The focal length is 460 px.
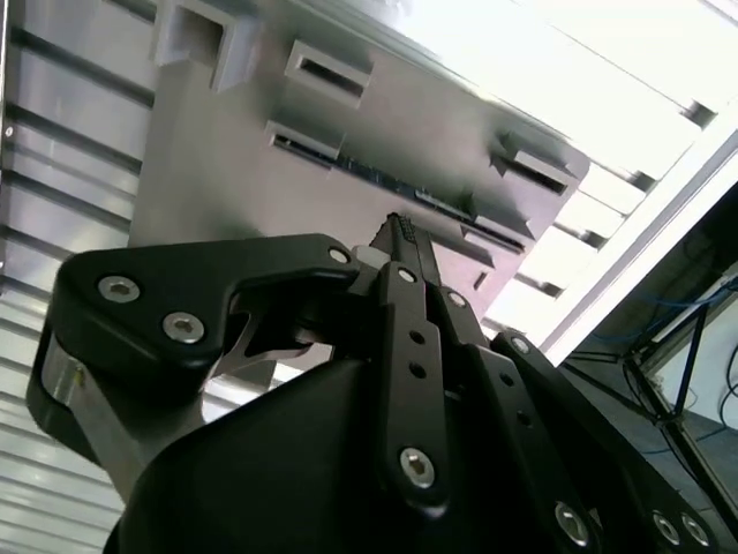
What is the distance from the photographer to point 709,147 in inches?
9.19

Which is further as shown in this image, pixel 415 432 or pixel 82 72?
pixel 82 72

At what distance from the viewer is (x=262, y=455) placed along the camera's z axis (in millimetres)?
64

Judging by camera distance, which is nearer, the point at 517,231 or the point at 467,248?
the point at 517,231

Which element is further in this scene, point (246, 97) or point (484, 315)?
point (484, 315)

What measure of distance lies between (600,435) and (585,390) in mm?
1550

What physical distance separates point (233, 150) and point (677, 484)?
7.012 ft

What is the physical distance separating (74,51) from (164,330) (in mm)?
222

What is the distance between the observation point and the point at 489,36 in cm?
21.1

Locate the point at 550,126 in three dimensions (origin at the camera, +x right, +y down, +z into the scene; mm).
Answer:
(93, -74, 231)

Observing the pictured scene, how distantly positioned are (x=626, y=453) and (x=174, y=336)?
0.092 meters

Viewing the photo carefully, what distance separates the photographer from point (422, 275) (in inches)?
5.33

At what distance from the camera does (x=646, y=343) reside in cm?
121.4

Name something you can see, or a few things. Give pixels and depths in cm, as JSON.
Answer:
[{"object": "plate", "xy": [220, 173], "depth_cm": 24.6}, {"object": "ram", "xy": [381, 186], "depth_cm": 22.2}]

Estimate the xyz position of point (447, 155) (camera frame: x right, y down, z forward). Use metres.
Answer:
(0.042, -0.061, 0.236)

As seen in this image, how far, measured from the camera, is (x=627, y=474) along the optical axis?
0.086m

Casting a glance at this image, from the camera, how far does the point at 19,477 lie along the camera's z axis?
0.413 m

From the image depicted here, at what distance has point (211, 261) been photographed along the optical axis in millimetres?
94
